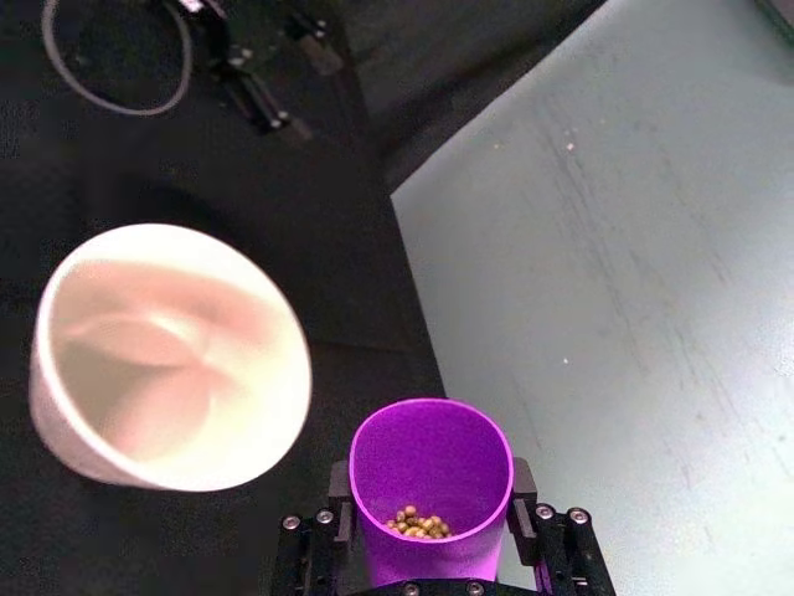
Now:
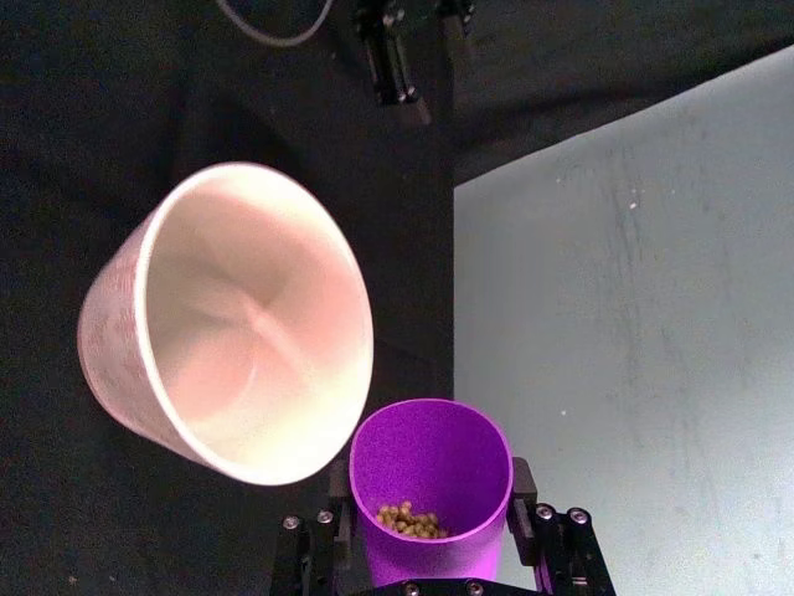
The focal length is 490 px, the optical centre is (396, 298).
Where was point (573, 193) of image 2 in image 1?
[513, 152]
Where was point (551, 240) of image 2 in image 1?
[506, 203]
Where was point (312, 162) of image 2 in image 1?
[227, 204]
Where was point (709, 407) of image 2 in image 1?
[696, 312]
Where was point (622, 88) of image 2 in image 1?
[523, 41]
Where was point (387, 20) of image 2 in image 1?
[236, 62]
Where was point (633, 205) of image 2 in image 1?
[570, 146]
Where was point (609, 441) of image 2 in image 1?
[615, 373]
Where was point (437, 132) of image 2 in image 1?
[355, 139]
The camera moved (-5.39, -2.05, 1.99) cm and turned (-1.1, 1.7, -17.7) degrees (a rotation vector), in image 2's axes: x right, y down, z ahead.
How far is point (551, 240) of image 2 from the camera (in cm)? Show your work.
Same point in image 1: (506, 203)
Lens distortion: small
Without the rotation = (506, 203) rotated by (1.1, -1.7, 17.7) degrees = (516, 230)
Parallax in x = 516 - 551 = -35 px
Pixels from centre = 516 - 396 = 120 px
Depth = (focal length · move right - pixels from centre · move ahead) / parallax = (490 · (-5.39) - 120 · 1.99) / (-35) = (-2641.1 - 238.8) / (-35) = -2879.9 / (-35) = 82.3 cm
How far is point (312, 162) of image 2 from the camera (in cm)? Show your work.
Same point in image 1: (227, 204)
Lens distortion: small
Without the rotation = (227, 204) rotated by (1.1, -1.7, 17.7) degrees = (249, 143)
Parallax in x = 249 - 312 = -63 px
Pixels from centre = 249 - 396 = -147 px
Depth = (focal length · move right - pixels from centre · move ahead) / parallax = (490 · (-5.39) - (-147) · 1.99) / (-63) = (-2641.1 - (-292.53)) / (-63) = -2348.57 / (-63) = 37.3 cm
